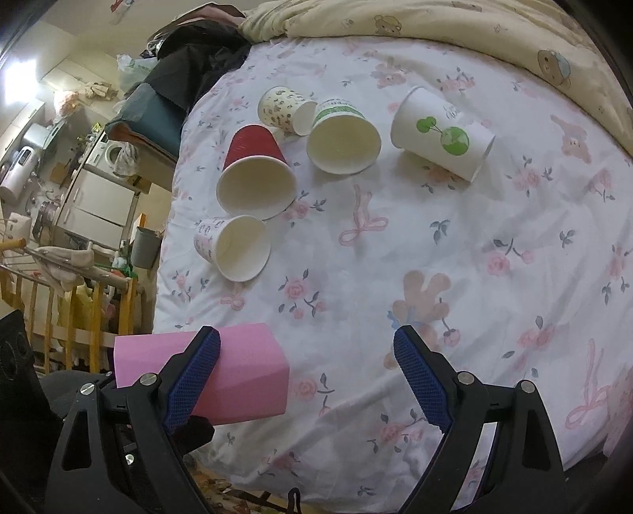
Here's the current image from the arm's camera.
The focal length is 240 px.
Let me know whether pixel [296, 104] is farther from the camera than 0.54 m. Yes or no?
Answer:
no
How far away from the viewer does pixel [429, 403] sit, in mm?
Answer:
70
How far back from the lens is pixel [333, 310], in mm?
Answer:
214
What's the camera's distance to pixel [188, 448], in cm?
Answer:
8.6
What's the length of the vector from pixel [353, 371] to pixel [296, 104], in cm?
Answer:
31.0
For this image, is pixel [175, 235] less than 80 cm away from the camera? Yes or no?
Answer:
yes
